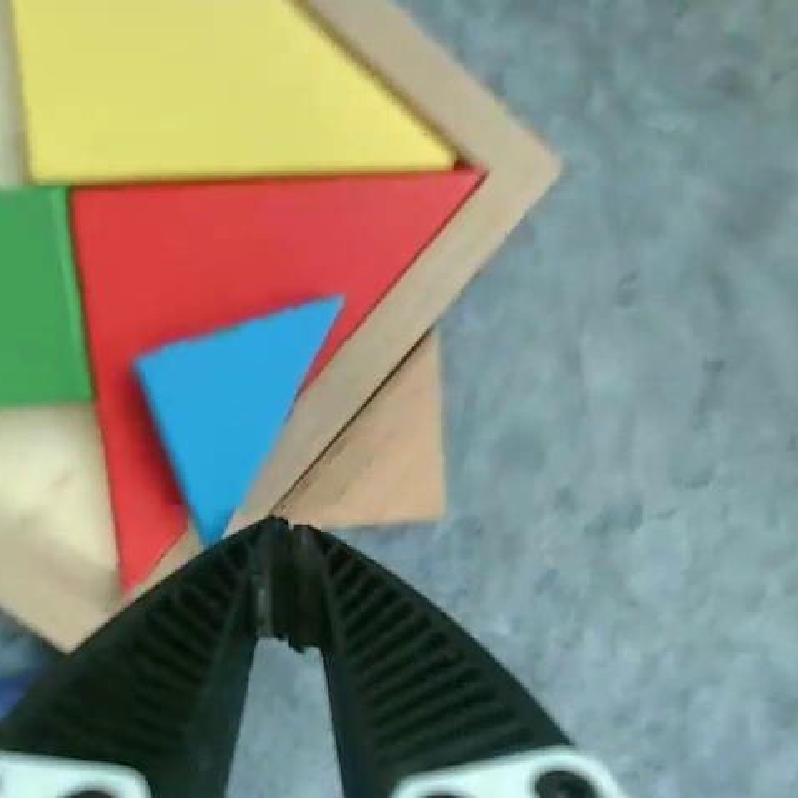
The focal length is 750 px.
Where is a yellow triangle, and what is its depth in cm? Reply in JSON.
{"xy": [142, 90], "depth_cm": 11.8}
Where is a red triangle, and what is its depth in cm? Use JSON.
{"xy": [178, 258], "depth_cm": 12.2}
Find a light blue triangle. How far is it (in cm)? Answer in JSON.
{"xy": [223, 389], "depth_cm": 12.2}
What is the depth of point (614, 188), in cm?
13.9
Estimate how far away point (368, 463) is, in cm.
13.1
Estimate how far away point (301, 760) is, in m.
0.145
